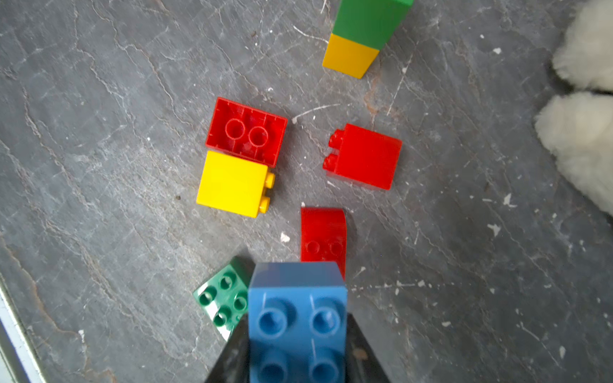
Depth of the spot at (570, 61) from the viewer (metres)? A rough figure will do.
0.16 metres
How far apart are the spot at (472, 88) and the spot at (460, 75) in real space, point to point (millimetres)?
13 millimetres
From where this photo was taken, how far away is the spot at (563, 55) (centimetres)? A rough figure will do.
17 centimetres
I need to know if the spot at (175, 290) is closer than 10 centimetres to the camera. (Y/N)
N
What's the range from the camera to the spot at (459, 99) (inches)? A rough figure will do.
8 inches
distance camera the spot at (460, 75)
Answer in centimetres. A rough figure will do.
19 centimetres
